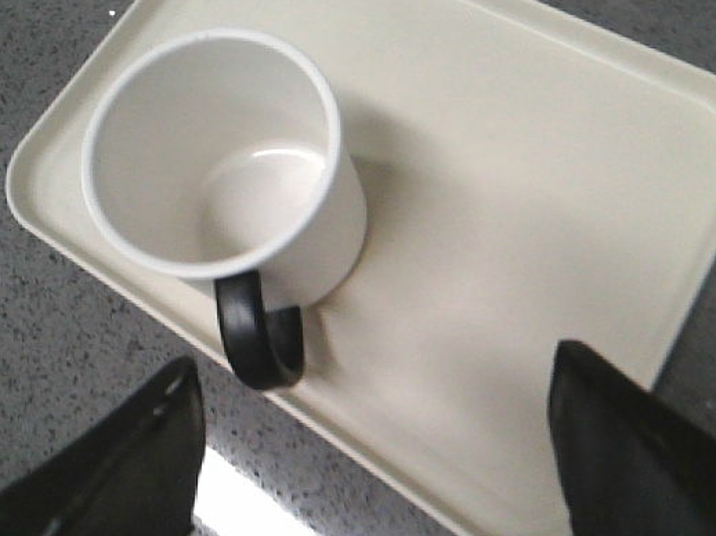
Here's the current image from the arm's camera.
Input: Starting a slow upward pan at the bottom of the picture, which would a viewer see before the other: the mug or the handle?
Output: the handle
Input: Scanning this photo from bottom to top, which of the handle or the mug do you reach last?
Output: the mug
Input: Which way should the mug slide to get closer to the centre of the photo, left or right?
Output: right
